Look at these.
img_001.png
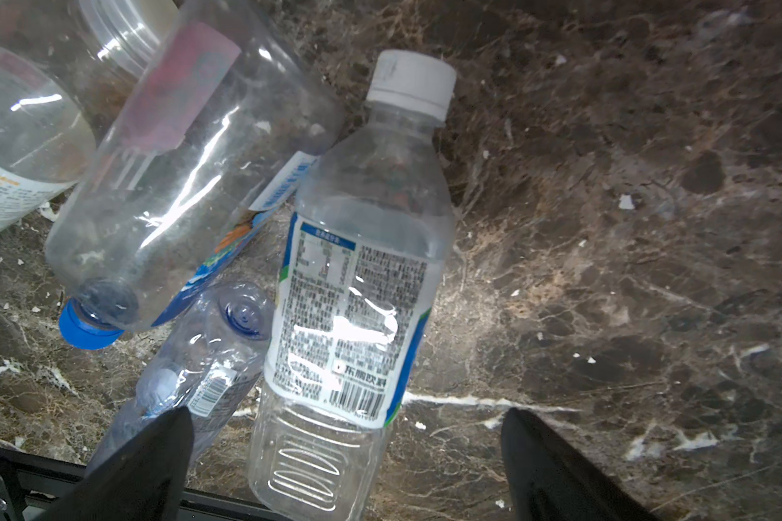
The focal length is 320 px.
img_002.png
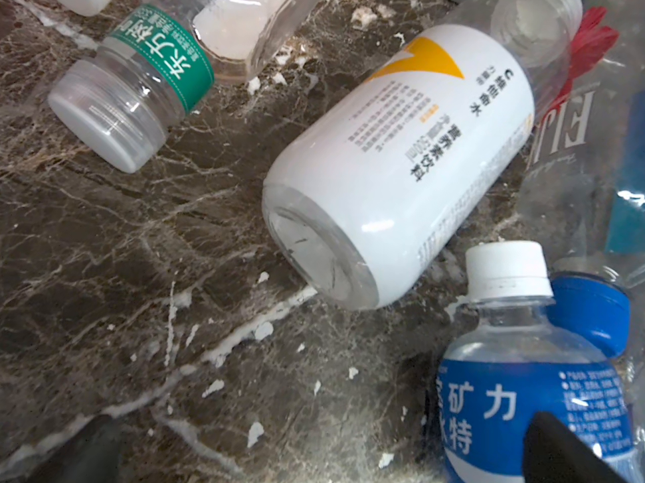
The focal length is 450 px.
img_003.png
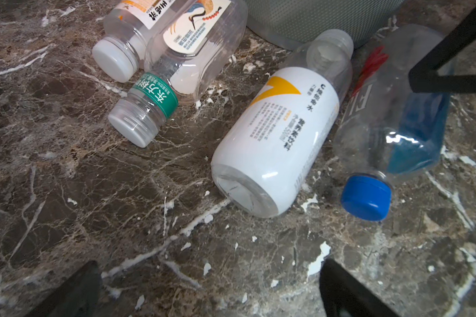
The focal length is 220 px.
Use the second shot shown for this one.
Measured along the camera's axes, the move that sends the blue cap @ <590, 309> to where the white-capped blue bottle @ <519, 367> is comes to 4.0 cm left, 1.1 cm down and 2.7 cm back.
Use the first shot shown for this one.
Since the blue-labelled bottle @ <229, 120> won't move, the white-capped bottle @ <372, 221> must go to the left in the image to meet it.
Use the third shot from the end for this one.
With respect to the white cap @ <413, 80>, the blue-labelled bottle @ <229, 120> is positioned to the left in the frame.
